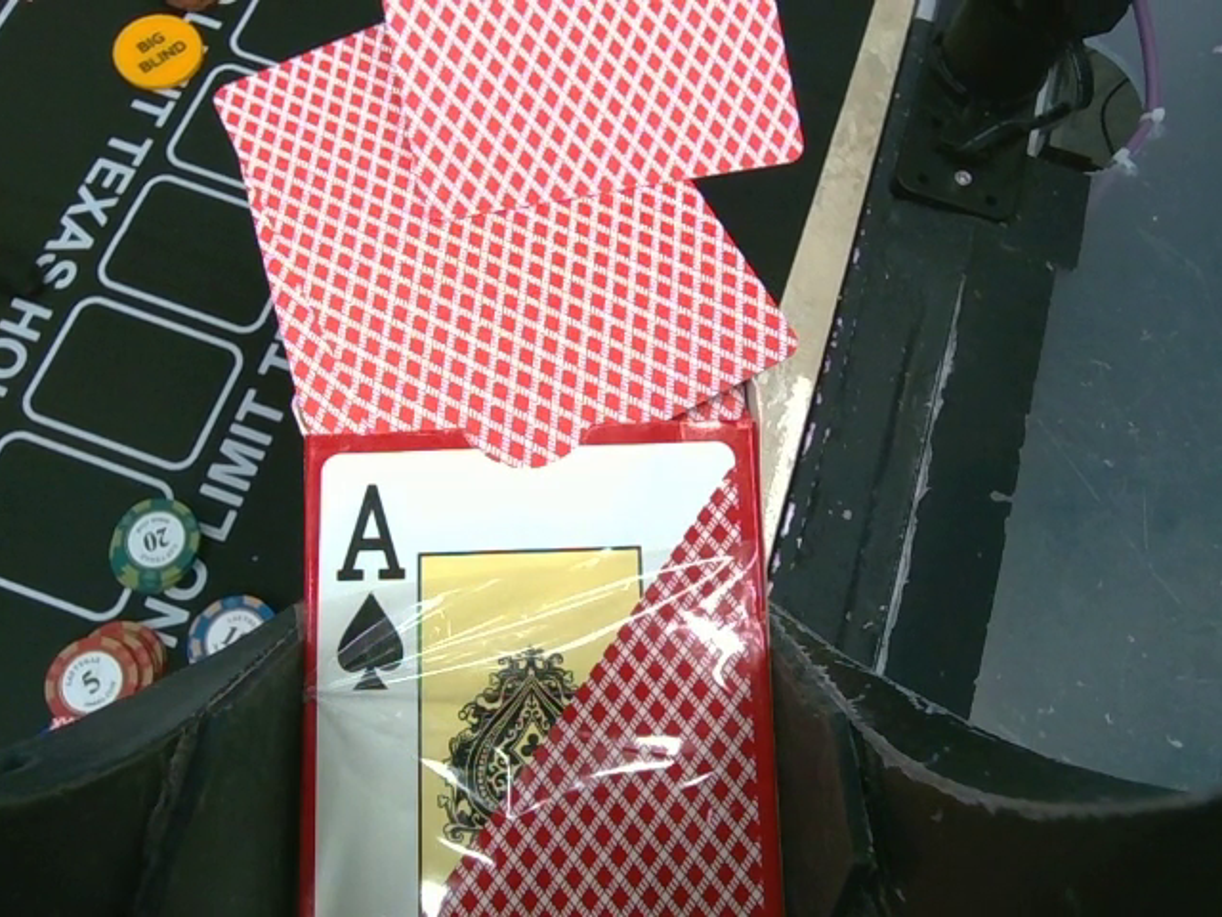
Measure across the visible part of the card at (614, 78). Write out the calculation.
Real size ≈ 6.0 cm
Endpoints: (405, 112), (784, 51)
Size in the image = √((784 − 405)² + (112 − 51)²) = 384 px
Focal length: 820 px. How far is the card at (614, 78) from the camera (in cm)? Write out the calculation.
Depth = focal length × real size / size in the image = 820 × 6.0 / 384 = 12.8 cm
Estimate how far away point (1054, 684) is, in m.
0.400
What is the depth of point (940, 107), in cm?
48.1
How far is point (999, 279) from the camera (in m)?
0.458
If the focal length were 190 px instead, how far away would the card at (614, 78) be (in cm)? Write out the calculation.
Depth = focal length × real size / size in the image = 190 × 6.0 / 384 = 3.0 cm
